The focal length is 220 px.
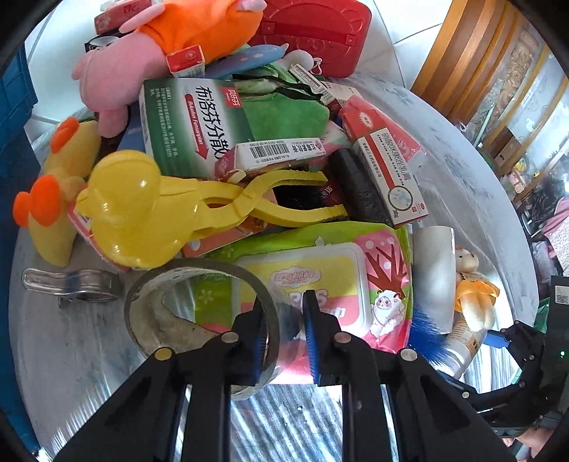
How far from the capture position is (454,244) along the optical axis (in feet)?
0.590

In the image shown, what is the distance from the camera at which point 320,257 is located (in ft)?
0.492

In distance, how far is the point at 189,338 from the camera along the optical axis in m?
0.134

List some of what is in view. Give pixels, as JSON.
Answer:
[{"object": "blue crate", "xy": [14, 117]}, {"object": "clear tape roll", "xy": [199, 313]}]

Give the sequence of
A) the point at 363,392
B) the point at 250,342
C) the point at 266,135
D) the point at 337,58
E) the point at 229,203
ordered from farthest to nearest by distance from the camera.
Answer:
the point at 337,58 > the point at 266,135 > the point at 229,203 > the point at 250,342 > the point at 363,392

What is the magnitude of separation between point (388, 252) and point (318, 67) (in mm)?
430

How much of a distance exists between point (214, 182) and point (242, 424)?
0.631ft

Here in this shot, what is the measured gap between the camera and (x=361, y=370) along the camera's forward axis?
6.0 centimetres

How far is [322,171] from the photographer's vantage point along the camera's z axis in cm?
22.2

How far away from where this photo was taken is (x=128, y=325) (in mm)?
108

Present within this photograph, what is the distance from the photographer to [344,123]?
234mm

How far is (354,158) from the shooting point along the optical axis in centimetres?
21.5

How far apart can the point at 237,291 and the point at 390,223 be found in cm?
14.9

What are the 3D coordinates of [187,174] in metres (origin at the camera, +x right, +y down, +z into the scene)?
(-0.066, -0.045, 0.135)

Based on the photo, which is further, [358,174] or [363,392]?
[358,174]

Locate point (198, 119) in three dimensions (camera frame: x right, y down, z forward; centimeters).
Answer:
(-6.6, -9.3, 14.2)

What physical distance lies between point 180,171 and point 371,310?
0.159 metres
